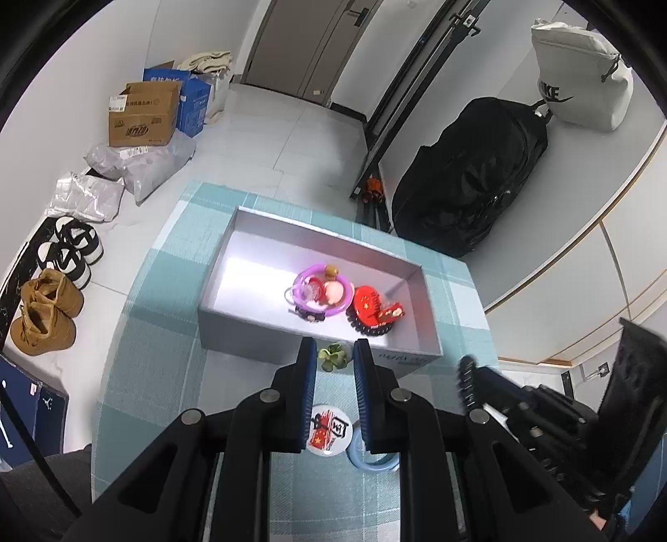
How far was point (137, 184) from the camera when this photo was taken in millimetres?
619

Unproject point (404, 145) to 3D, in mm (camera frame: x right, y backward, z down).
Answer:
(355, -1114, -693)

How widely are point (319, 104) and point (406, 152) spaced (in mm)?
1450

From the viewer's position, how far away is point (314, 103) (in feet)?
6.376

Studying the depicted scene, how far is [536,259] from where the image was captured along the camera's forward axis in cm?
38.5

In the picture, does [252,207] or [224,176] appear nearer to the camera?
[252,207]

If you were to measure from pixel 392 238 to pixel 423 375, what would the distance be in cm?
20.0

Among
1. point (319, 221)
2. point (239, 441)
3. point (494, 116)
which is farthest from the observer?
point (494, 116)

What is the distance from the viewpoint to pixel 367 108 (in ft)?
6.445

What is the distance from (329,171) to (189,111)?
776mm

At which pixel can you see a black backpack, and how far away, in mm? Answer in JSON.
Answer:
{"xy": [467, 175], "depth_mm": 422}

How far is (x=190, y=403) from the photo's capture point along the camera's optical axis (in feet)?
0.489

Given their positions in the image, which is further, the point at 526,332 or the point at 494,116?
the point at 526,332

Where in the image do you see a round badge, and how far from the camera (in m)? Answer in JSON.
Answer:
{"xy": [329, 430], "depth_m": 0.173}

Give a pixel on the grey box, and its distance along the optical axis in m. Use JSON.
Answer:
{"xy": [259, 334], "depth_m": 0.152}

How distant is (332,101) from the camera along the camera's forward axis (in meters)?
1.929

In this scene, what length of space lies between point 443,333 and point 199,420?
29.0 centimetres

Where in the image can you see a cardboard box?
(142, 115)

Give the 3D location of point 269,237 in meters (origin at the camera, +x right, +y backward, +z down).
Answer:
(-0.054, -0.214, -0.041)

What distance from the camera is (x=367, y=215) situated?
1.075 metres

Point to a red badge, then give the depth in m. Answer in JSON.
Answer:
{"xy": [367, 301], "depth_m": 0.250}

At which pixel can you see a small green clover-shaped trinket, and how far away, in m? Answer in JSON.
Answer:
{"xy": [332, 361], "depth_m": 0.125}

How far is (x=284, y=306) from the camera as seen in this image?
22.7 cm
